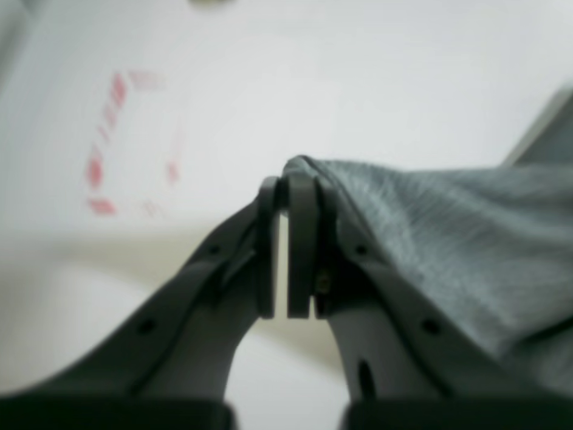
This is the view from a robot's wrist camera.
How far is the spot at pixel (22, 325) away from the spot at pixel (396, 89)?
(A) 73.9 cm
(B) 39.4 cm
(B)
Find the depth of the spot at pixel (407, 134).
(A) 139.8 cm
(B) 65.5 cm
(C) 30.7 cm
(C)
Distance of the spot at pixel (153, 121) from the lens?
(A) 35.3 cm
(B) 24.7 cm
(A)
Along the viewing direction, how far away is the spot at pixel (233, 31)?
(A) 316.4 cm
(B) 81.1 cm
(C) 41.1 cm
(D) 160.2 cm
(C)
Does the spot at pixel (149, 230) sit beyond the 55 cm mark from the camera?
(A) Yes
(B) No
(B)
